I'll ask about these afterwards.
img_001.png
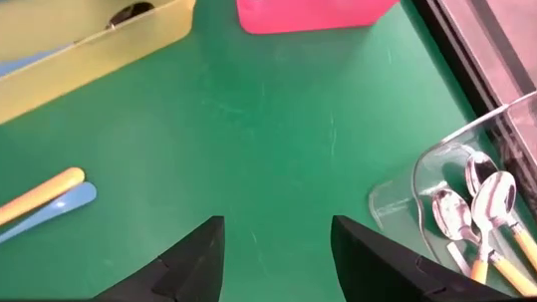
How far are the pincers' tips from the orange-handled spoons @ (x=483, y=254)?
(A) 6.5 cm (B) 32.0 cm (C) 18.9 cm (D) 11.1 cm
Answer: (B)
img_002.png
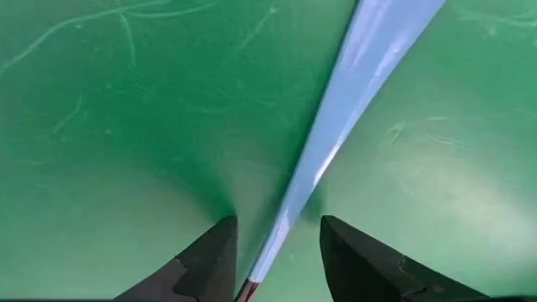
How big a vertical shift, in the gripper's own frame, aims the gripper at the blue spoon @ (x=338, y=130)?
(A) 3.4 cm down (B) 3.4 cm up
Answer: (B)
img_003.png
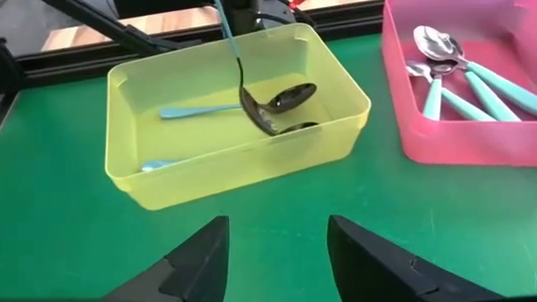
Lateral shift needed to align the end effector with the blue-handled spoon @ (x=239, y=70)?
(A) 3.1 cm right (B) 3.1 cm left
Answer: (B)
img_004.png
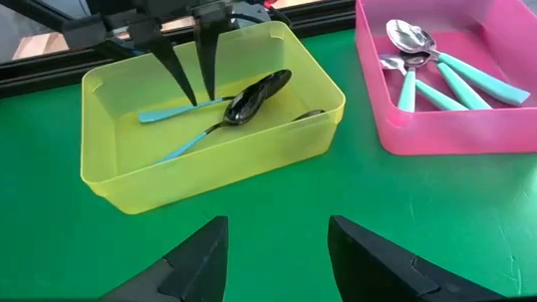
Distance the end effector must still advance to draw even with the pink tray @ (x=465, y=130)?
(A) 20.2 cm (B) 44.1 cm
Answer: (A)
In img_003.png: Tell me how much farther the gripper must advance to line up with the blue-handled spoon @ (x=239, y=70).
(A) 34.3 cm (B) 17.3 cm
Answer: (A)
